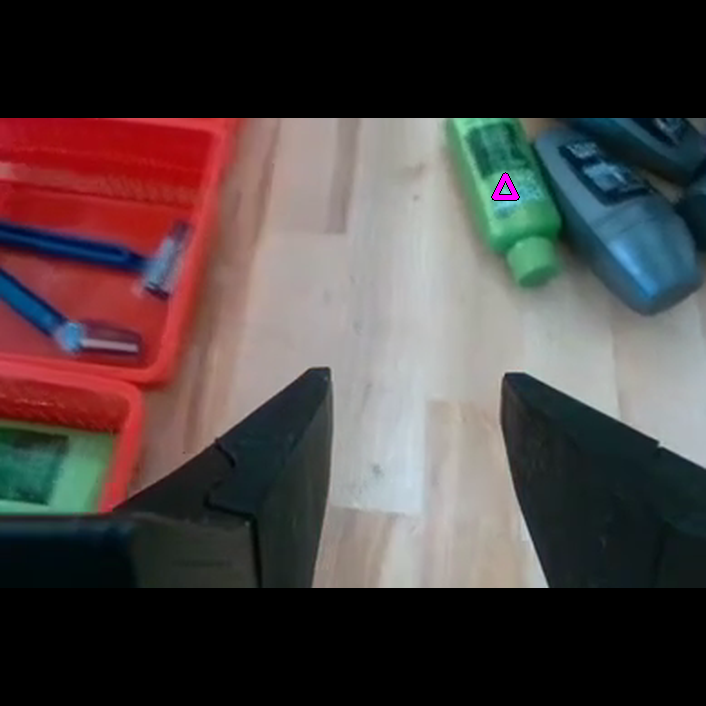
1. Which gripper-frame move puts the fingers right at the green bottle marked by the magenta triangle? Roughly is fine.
Go 2 inches right, 0 inches up and 7 inches forward.
